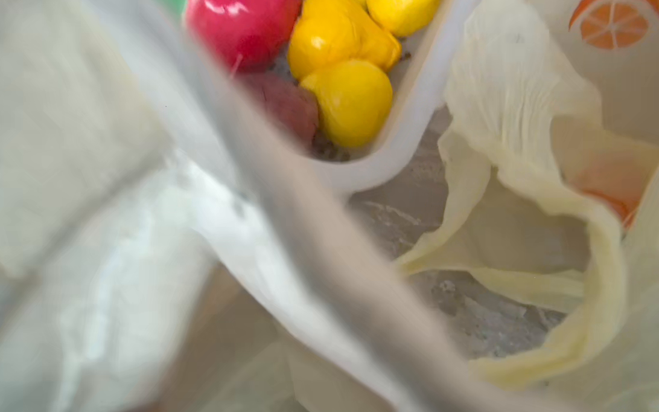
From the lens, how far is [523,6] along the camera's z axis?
0.209m

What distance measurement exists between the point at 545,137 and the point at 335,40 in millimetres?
165

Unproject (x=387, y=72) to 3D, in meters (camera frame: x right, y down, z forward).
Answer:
(0.040, -0.096, 0.327)

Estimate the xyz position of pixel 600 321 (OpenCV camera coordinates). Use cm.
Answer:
(7.1, 2.9, 12.6)

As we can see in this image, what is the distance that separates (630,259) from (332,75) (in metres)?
0.197

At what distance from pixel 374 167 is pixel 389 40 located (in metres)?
0.164

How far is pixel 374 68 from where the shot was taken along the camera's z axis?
283 mm

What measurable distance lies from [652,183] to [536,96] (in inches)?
2.62

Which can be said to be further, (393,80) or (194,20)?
(393,80)

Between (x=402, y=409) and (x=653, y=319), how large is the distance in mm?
74

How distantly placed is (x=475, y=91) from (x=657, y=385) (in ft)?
0.382

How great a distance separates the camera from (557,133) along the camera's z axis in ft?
0.659

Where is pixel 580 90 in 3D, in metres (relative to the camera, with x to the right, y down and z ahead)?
(0.103, -0.046, 0.200)

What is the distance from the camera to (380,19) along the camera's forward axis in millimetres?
323

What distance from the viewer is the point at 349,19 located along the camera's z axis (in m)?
0.299

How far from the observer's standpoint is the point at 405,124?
0.206 m

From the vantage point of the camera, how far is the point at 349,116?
276mm

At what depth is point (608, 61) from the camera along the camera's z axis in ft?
0.908

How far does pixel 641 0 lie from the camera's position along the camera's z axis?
277 mm
